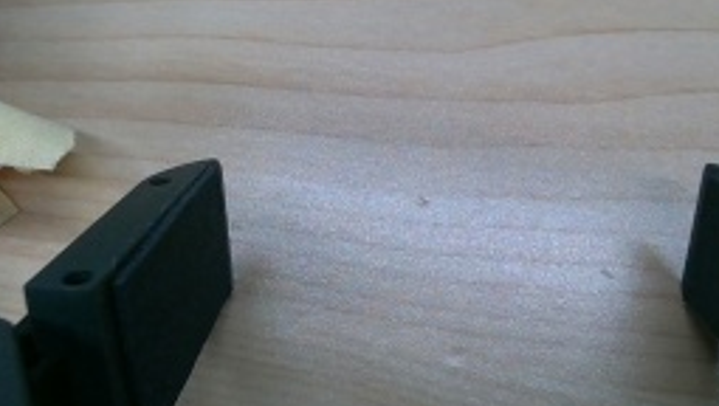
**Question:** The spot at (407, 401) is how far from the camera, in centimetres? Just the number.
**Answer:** 9.3

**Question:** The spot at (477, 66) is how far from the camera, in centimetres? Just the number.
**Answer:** 11.7

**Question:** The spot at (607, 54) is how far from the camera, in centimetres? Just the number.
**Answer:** 11.7

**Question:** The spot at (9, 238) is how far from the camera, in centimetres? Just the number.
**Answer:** 11.0

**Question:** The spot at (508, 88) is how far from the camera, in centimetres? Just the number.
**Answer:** 11.5

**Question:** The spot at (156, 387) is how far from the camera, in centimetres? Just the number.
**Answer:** 6.3

